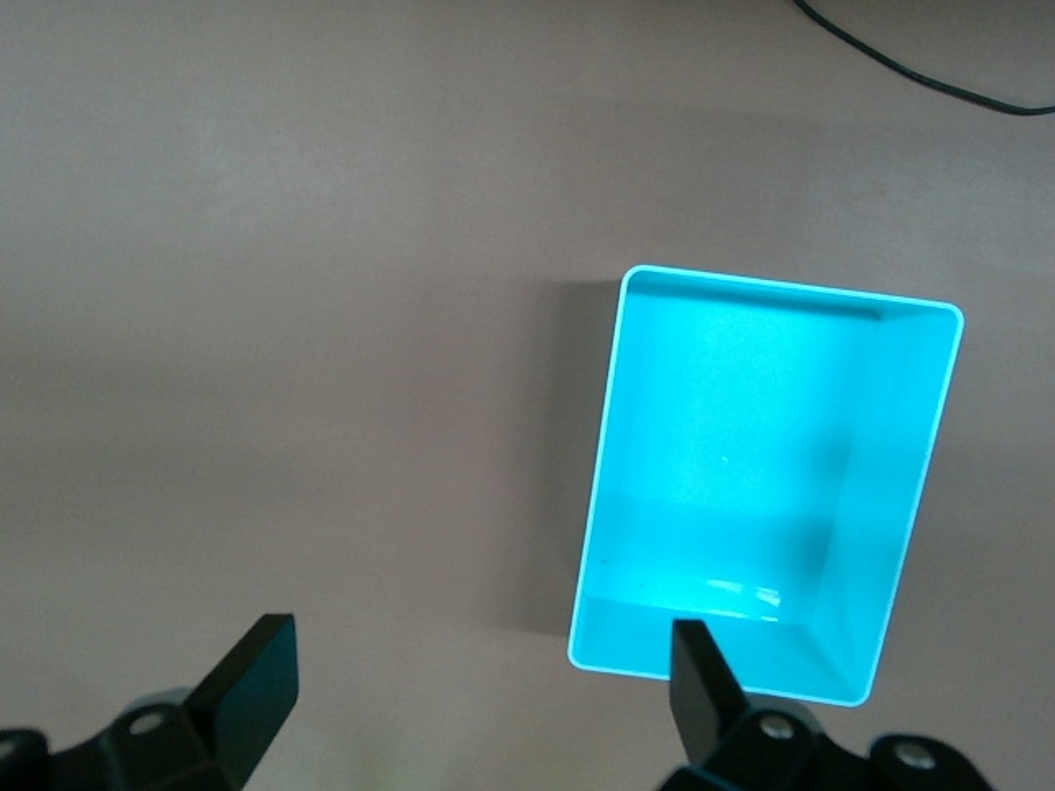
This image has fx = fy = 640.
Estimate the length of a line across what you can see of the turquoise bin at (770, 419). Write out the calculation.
Real size ≈ 24.0 cm
Edges: (597, 461), (915, 508)
Size in the image = √((915 - 597)² + (508 - 461)²) = 321 px
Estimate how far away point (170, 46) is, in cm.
51.7
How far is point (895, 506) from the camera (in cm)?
46.0
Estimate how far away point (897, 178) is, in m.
0.501
